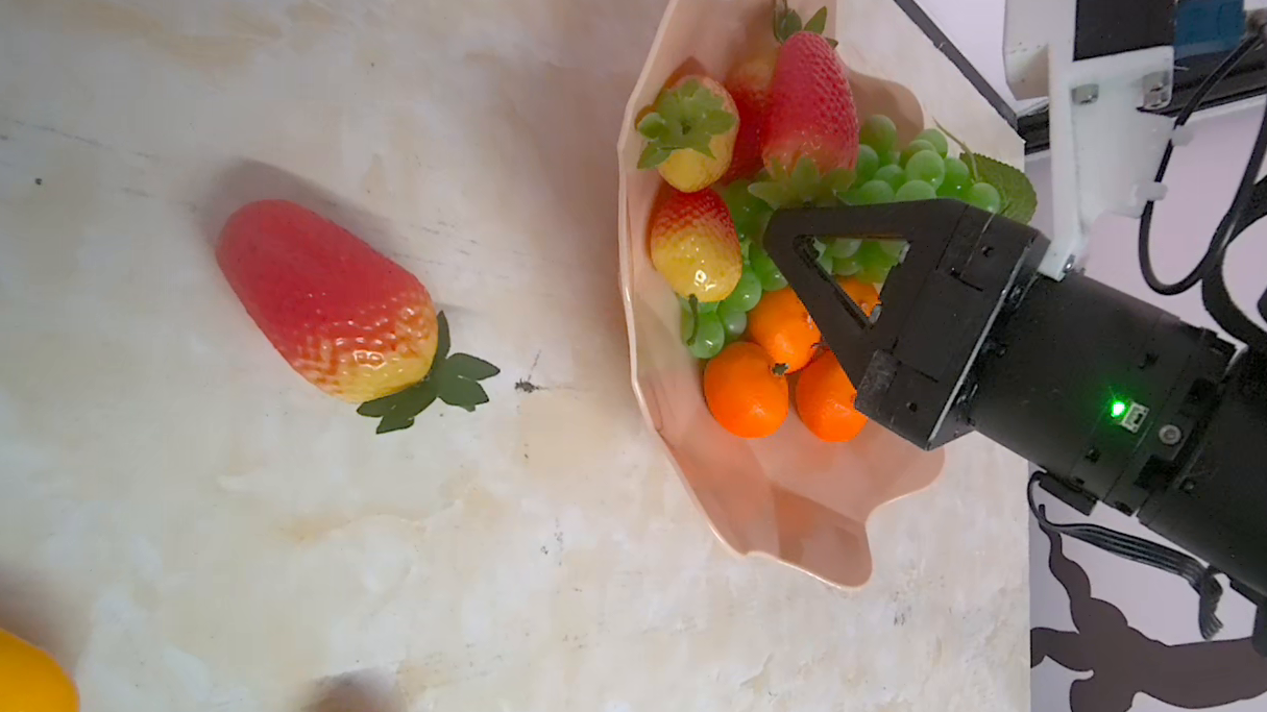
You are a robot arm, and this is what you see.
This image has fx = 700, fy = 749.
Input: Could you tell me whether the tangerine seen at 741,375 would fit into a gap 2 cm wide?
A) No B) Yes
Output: A) No
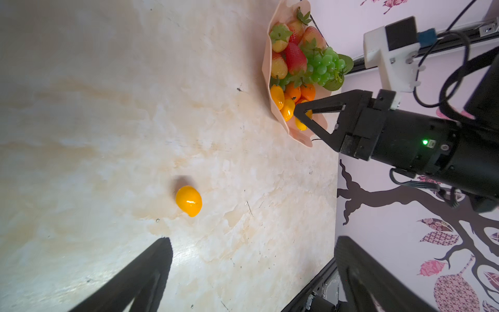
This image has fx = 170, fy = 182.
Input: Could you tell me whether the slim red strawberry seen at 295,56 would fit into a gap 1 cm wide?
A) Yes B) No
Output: B) No
